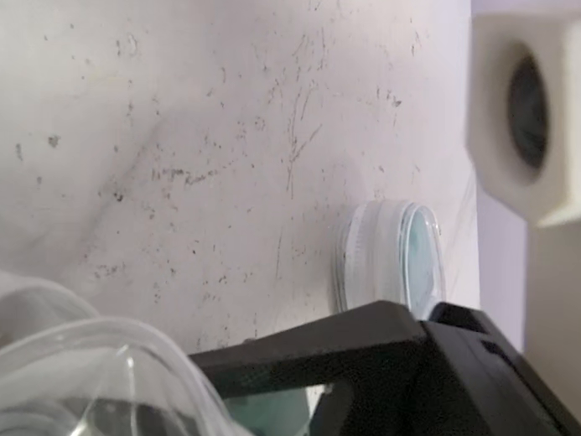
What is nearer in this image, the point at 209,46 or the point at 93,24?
the point at 93,24

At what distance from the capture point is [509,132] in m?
0.108

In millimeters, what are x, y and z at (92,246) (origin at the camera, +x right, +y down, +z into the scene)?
(-52, 7, 144)

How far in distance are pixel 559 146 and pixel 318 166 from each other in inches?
7.53

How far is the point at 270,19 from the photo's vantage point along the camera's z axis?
0.793ft

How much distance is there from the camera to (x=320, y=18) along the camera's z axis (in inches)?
11.42

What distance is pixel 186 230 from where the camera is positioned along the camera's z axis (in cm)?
18.1

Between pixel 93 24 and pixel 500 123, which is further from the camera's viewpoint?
pixel 93 24

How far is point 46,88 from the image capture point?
135 millimetres

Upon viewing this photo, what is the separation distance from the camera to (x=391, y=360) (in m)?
0.138

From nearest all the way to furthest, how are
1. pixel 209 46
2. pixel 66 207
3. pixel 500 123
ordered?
pixel 500 123
pixel 66 207
pixel 209 46

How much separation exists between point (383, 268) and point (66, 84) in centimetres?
17.8

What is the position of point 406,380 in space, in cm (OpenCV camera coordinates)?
(2.8, 3.8, 14.1)

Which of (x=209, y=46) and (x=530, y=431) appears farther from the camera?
(x=209, y=46)

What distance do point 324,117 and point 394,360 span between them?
168 millimetres

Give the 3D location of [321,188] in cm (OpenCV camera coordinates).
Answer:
(1.3, -1.3, 28.1)

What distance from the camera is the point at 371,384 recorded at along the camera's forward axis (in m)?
0.139

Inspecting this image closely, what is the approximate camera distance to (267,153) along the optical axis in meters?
0.234

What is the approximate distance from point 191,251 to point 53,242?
5.6cm

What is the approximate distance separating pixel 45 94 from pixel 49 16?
1.8 cm

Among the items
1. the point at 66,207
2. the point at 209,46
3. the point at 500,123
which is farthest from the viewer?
the point at 209,46

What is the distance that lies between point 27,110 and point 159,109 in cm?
4.9

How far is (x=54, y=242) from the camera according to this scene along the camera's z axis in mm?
133
